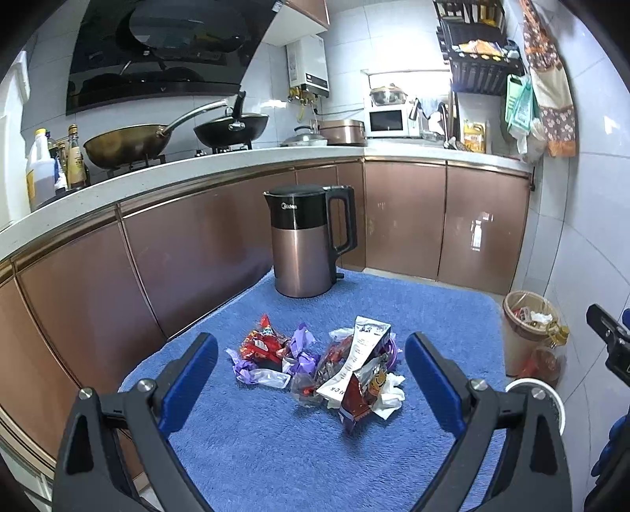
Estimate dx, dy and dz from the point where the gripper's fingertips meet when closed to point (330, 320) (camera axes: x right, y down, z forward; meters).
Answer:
(0.037, 0.074, 0.336)

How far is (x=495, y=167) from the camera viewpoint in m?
0.81

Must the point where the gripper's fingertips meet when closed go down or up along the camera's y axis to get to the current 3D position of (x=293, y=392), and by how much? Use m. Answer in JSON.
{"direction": "down", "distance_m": 0.125}

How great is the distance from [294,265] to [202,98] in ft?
3.38

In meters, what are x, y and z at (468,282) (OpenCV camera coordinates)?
(0.852, 0.096, 1.115)

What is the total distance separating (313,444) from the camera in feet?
0.78

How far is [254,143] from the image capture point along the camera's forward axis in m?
1.25

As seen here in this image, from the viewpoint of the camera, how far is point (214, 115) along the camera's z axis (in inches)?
38.70

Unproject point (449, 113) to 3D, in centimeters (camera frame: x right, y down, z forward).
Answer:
(90.5, -99.4, 116.5)

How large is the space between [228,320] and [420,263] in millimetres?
1093

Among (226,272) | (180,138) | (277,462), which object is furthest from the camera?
(180,138)

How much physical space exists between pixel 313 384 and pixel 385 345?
11.4 cm

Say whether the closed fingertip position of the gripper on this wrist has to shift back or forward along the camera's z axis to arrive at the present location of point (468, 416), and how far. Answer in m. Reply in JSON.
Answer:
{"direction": "back", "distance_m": 0.074}

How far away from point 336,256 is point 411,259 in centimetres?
85.3

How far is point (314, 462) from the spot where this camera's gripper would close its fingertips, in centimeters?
21.2

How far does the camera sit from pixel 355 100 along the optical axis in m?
1.50

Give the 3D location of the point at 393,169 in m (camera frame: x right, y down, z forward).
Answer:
(0.420, -0.487, 1.118)

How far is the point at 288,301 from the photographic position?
1.771ft

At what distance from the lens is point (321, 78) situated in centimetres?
137.4

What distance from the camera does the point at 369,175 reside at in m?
1.20

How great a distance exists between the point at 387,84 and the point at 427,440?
2010 millimetres

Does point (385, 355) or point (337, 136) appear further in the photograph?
point (337, 136)

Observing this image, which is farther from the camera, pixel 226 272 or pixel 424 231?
pixel 424 231

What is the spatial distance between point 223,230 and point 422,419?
0.57 metres

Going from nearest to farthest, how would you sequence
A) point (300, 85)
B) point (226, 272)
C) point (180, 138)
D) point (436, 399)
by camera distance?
point (436, 399) → point (226, 272) → point (180, 138) → point (300, 85)

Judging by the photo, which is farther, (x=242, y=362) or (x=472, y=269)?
(x=472, y=269)

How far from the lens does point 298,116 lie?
148.9 centimetres
